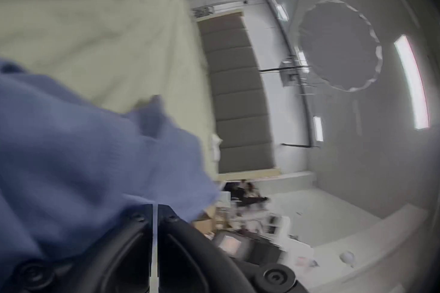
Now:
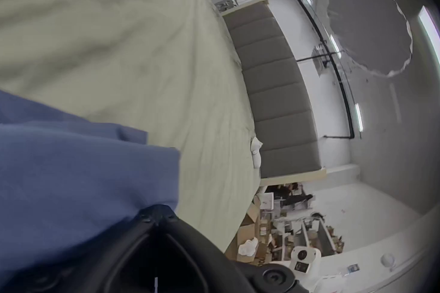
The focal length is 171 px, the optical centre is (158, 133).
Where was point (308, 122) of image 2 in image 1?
[265, 125]
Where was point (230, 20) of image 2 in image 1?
[204, 27]
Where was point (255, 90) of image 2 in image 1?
[218, 92]
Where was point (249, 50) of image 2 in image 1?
[217, 56]
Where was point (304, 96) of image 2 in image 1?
[263, 102]
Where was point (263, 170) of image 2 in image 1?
[221, 165]
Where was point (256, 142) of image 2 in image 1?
[216, 139]
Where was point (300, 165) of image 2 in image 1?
[255, 164]
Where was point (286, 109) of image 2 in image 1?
[245, 112]
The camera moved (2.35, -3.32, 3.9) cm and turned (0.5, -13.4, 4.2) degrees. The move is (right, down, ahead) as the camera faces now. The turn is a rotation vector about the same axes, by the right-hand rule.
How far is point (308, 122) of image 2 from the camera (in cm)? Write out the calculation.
Match in image 1: (265, 125)
Lens distortion: too large to triangulate
Depth by eye: about 67.4 cm
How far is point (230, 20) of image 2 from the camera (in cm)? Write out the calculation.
Match in image 1: (204, 27)
Lens distortion: too large to triangulate
Depth by eye: about 94.9 cm
